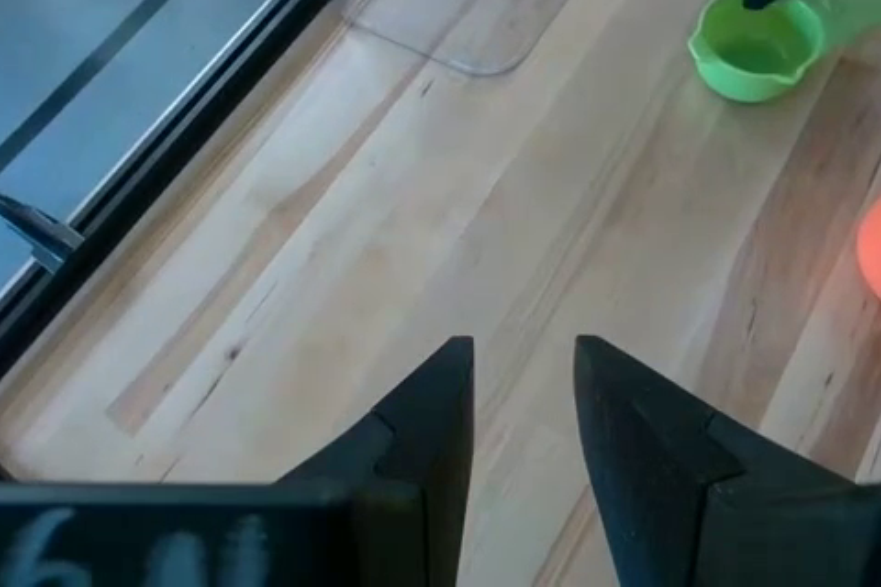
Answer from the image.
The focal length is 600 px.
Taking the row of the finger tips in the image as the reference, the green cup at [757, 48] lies above it.
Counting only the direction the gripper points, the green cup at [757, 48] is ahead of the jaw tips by 10.7 inches.
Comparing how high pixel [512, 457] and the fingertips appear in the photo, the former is lower.
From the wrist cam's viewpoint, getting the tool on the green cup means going up.
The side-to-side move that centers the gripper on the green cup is 6.0 inches to the right.
